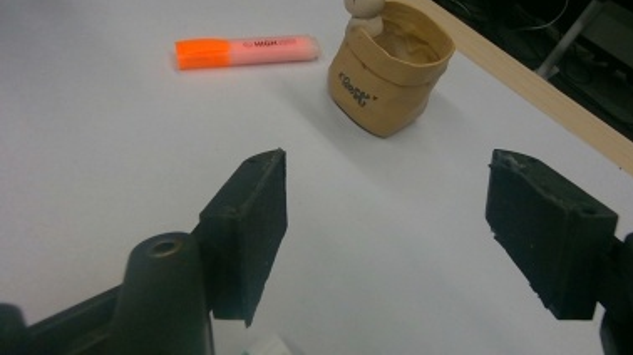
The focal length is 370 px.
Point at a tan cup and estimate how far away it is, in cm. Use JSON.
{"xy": [385, 71], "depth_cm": 24.5}
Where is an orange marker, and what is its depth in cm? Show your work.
Pixel: (205, 52)
Edge pixels: (176, 55), (316, 45)
Size in the image = sqrt((316 - 176)^2 + (55 - 45)^2) = 140 px
Real size ≈ 11.6 cm
Depth = focal length * real size / size in the image = 370 * 11.6 / 140 = 30.7 cm
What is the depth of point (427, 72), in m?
0.244
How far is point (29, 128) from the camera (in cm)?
23.1
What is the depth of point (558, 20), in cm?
151.4
